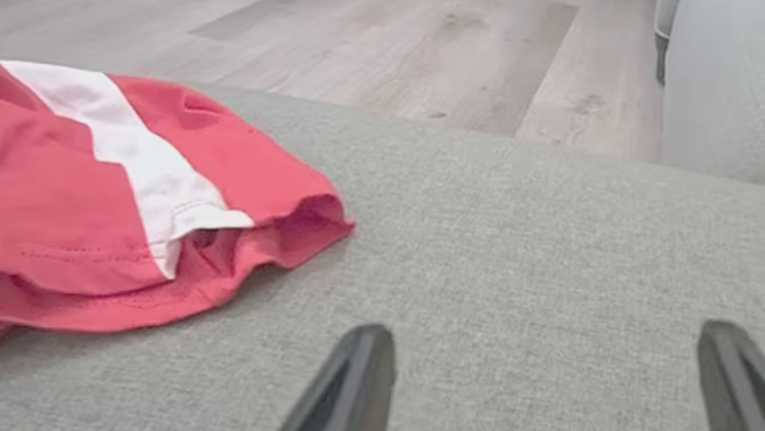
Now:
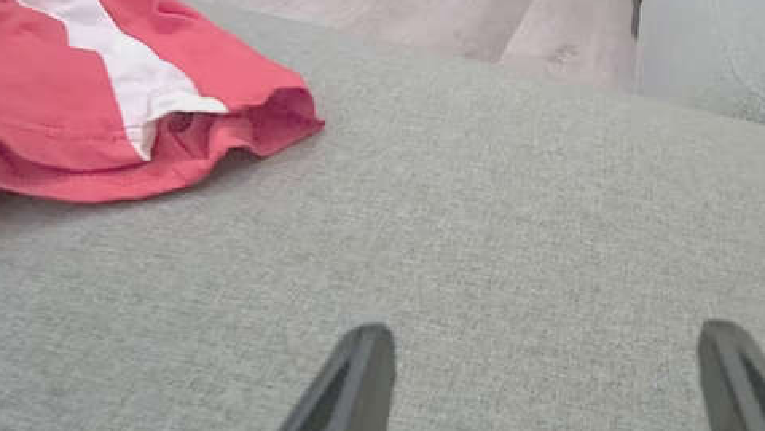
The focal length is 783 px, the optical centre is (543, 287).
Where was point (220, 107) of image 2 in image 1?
[247, 221]
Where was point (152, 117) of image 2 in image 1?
[176, 234]
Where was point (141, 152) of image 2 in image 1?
[165, 270]
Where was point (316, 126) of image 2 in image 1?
[345, 230]
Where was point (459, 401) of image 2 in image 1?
out of view
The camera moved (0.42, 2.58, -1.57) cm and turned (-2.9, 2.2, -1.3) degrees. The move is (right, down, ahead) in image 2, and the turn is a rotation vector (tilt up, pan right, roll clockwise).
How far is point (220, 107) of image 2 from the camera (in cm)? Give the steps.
Same point in image 1: (247, 221)
Lens distortion: small
Without the rotation = (247, 221) rotated by (2.9, -2.2, 1.3) degrees = (212, 172)
Shift in y = 172 - 107 = 65 px
Pixels from centre = 172 - 287 = -115 px
Depth = (focal length * move down - pixels from centre * move ahead) / shift = (783 * 2.58 - (-115) * (-1.57)) / 65 = (2020.14 - 180.55) / 65 = 1839.59 / 65 = 28.3 cm
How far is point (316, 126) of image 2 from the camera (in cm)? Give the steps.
Same point in image 1: (345, 230)
Lens distortion: small
Without the rotation = (345, 230) rotated by (2.9, -2.2, 1.3) degrees = (313, 184)
Shift in y = 184 - 126 = 58 px
Pixels from centre = 184 - 287 = -103 px
Depth = (focal length * move down - pixels from centre * move ahead) / shift = (783 * 2.58 - (-103) * (-1.57)) / 58 = (2020.14 - 161.71) / 58 = 1858.43 / 58 = 32.0 cm
